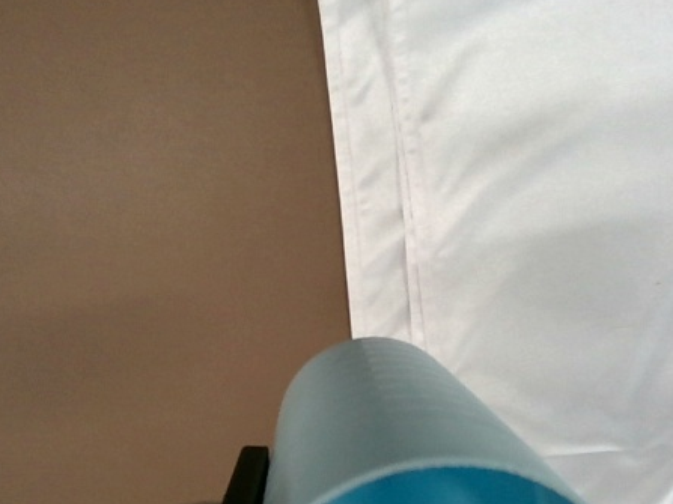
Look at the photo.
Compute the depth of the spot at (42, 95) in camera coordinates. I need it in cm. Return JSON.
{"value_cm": 38.8}
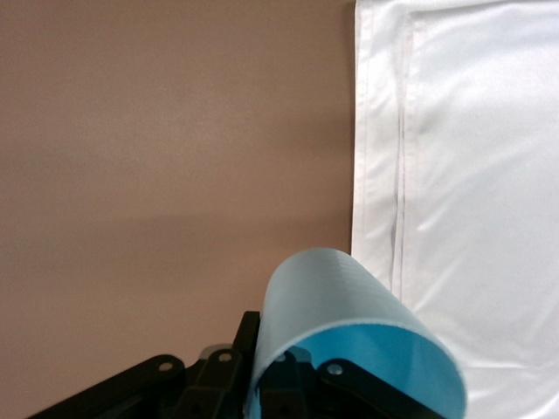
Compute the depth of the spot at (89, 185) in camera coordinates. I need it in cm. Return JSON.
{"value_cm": 33.0}
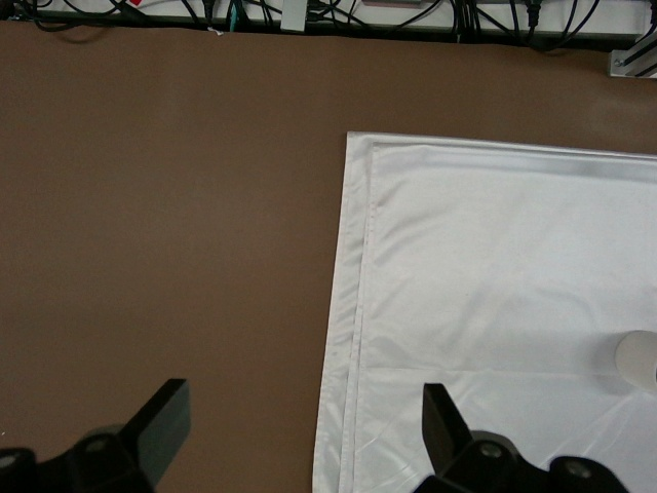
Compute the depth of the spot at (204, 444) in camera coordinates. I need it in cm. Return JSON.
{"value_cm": 64.2}
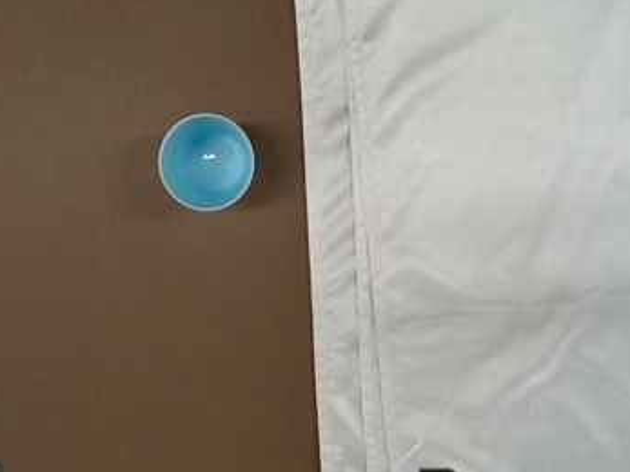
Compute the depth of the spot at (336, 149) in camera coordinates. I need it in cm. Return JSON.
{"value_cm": 63.7}
